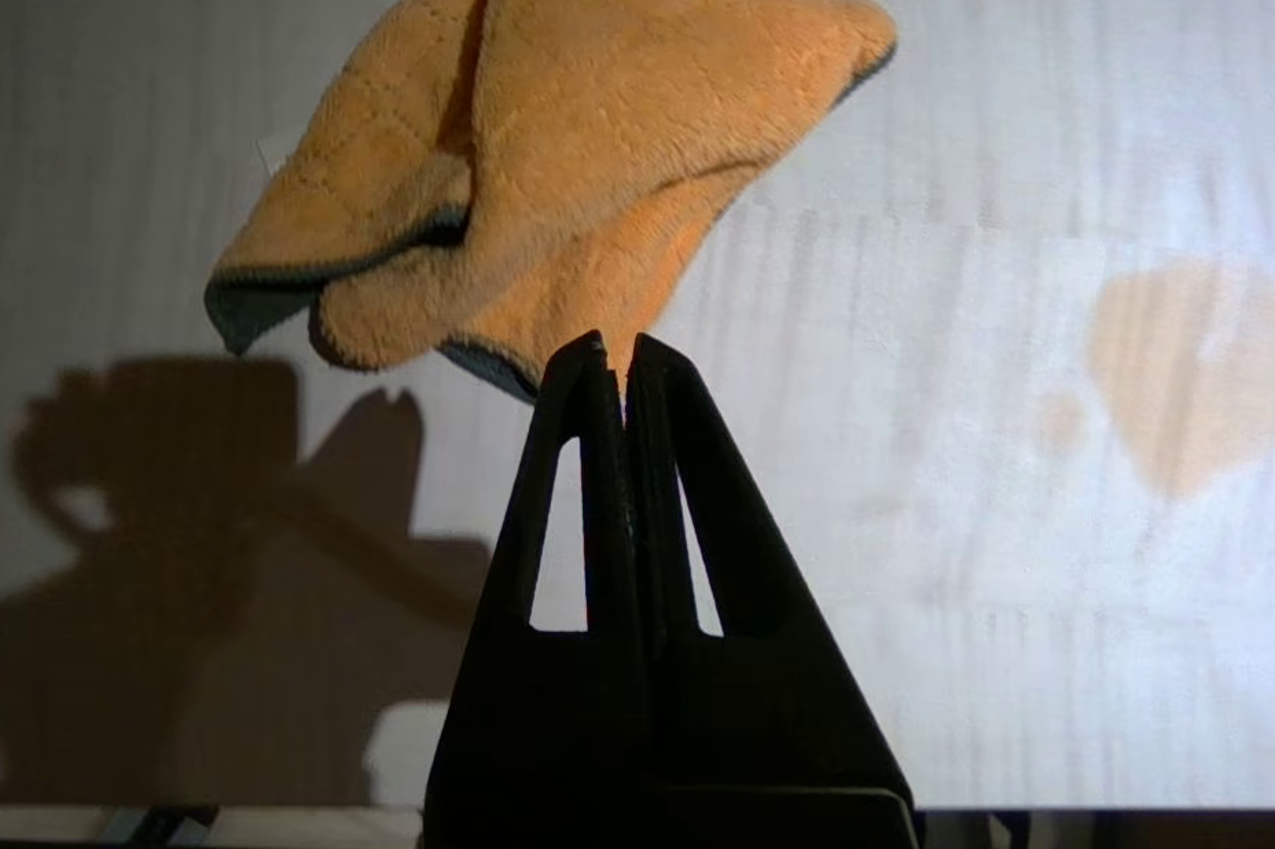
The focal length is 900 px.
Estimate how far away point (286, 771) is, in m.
0.29
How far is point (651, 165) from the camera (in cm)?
23.1
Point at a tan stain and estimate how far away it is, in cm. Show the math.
Pixel: (1206, 367)
Opposite edges: (1161, 268), (1268, 451)
Span in pixels = √((1268 − 1161)² + (451 − 268)²) = 212 px
Physical span ≈ 8.3 cm
Depth = focal length × physical span ÷ span in pixels = 900 × 8.3 ÷ 212 = 35.2 cm
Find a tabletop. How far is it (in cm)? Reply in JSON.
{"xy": [1029, 662], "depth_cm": 32.6}
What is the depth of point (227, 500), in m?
0.28
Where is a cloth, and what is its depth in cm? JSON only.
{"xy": [548, 139], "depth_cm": 22.0}
